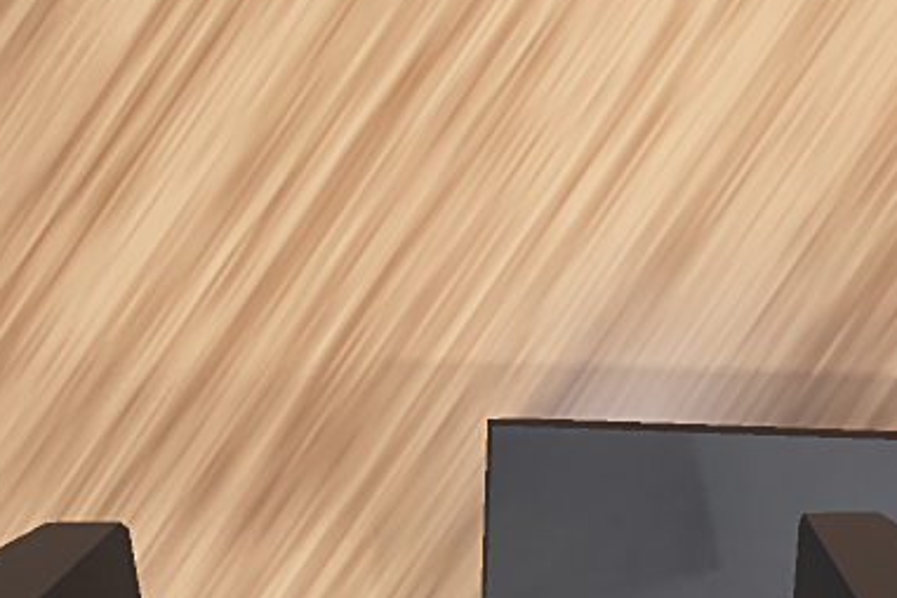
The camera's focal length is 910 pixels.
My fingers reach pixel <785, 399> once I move 5 centimetres right, 0 centimetres up and 6 centimetres forward.
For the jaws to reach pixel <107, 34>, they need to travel 7 centimetres left, 6 centimetres up and 9 centimetres forward.
